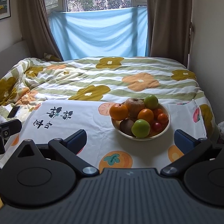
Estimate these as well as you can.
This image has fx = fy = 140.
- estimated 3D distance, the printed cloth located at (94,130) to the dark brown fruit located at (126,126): 11.8 cm
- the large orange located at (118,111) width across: 6.2 cm
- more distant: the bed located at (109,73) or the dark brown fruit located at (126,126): the bed
